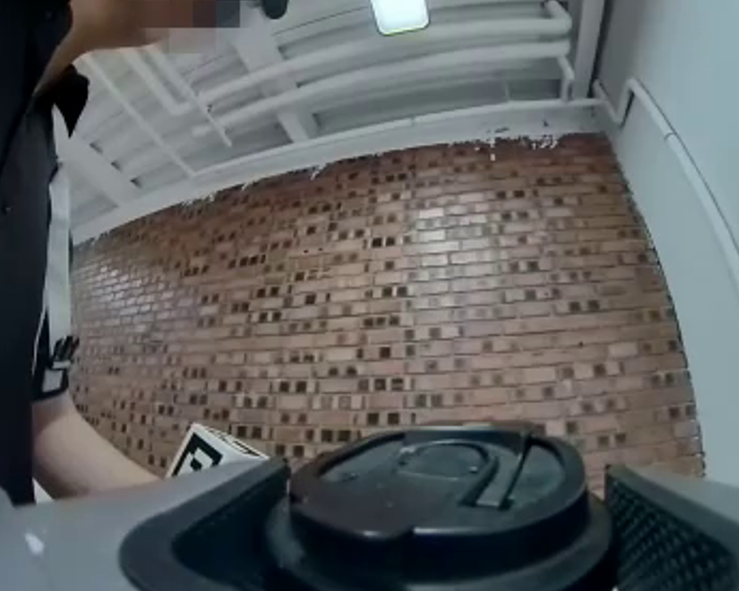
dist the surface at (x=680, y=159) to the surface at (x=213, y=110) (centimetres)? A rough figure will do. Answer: 219 cm
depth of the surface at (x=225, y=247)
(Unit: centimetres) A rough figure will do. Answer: 171 cm
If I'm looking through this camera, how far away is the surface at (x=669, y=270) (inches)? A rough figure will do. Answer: 34 in
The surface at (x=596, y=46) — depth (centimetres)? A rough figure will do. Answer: 109 cm
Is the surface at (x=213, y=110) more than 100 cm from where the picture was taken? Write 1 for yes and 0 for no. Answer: 1
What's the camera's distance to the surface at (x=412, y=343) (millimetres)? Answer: 1143 mm
